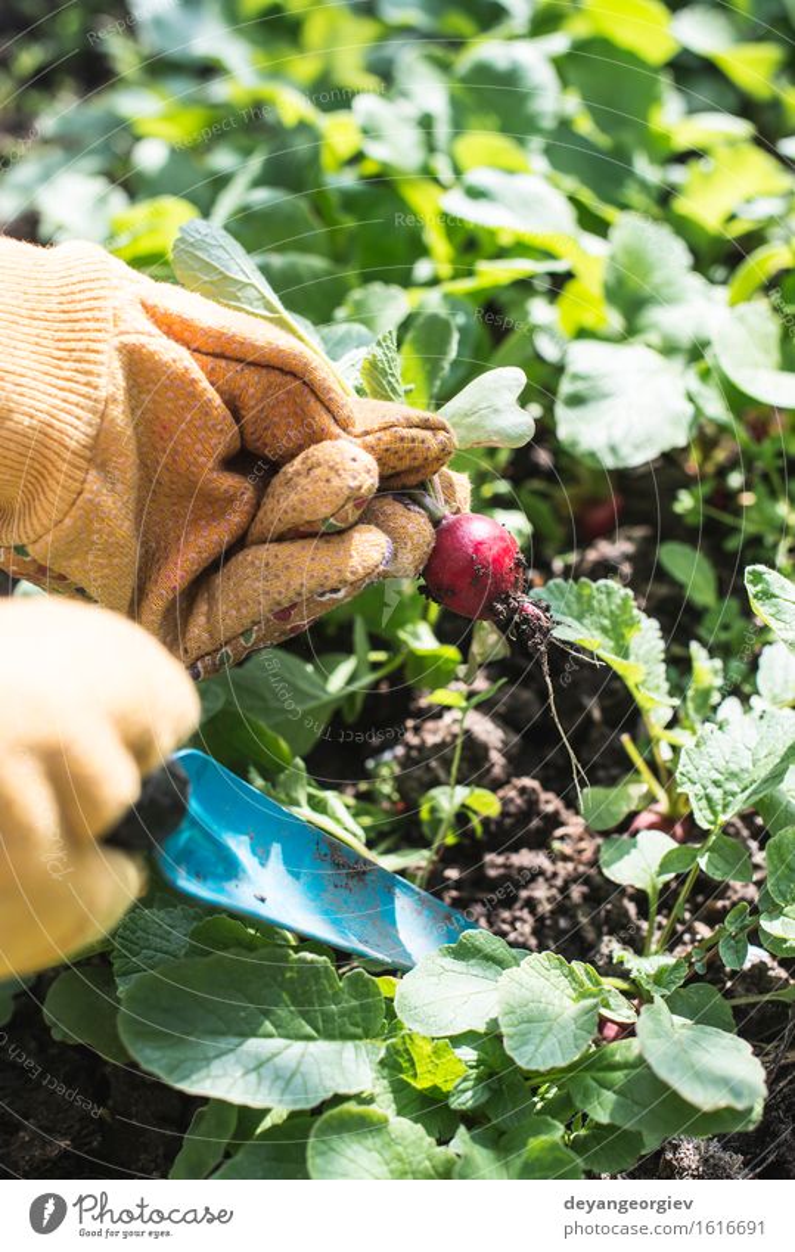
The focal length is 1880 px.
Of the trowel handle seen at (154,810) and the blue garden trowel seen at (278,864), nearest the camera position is the trowel handle.
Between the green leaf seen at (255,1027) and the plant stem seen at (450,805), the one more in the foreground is the green leaf.
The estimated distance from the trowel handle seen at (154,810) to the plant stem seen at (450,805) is eighteen centimetres.
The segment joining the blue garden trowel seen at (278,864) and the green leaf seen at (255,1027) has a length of seven centimetres.
